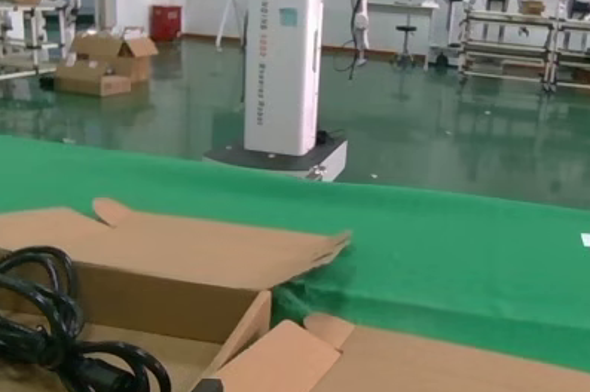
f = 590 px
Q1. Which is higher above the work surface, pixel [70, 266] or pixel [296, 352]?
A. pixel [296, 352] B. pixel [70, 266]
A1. B

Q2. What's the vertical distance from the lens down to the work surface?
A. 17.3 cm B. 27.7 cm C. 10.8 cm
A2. B

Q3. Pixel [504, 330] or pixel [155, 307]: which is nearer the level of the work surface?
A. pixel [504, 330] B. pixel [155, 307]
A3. A

